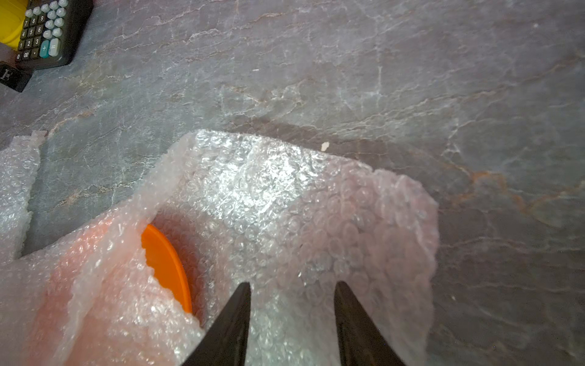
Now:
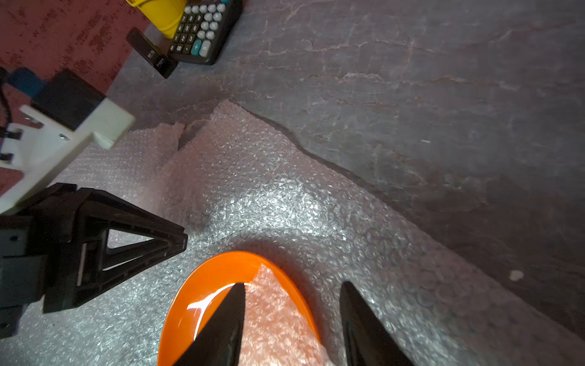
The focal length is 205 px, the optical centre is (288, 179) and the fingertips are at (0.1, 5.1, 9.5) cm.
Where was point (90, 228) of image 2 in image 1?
out of view
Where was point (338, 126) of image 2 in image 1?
[190, 81]
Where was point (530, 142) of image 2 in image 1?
[322, 46]
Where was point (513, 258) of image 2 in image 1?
[322, 134]
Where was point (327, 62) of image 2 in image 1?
[175, 29]
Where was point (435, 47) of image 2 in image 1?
out of view
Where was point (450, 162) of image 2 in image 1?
[274, 79]
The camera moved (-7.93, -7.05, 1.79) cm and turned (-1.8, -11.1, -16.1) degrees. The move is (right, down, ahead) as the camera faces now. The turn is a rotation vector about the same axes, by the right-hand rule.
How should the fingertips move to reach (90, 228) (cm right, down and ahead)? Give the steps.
Match in image 1: out of view, so can't triangulate
Depth: about 14.1 cm
Right of the camera: about -13.7 cm
Down from the camera: about 3.2 cm
Offset = (right, down, depth) - fingertips = (-13.7, 3.2, 14.1) - (0.1, 5.1, 9.5) = (-13.8, -1.9, 4.6) cm
Between the fingers? no
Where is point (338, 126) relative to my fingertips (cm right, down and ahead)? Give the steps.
Match in image 1: (190, 81)
Lens distortion: small
Corrected for the turn = (190, 81) rotated by (1.8, 11.1, 16.1) degrees = (263, 62)
Parallax in x = 263 - 338 = -75 px
Pixels from centre = 263 - 288 = -25 px
Depth = (focal length * move right - pixels from centre * move ahead) / parallax = (205 * (-7.93) - (-25) * 1.79) / (-75) = (-1625.65 - (-44.75)) / (-75) = -1580.9 / (-75) = 21.1 cm
Right of the camera: about 5.2 cm
Down from the camera: about -5.1 cm
Offset = (right, down, depth) - fingertips = (5.2, -5.1, 21.1) - (0.1, 5.1, 9.5) = (5.1, -10.2, 11.6) cm
Between the fingers? no
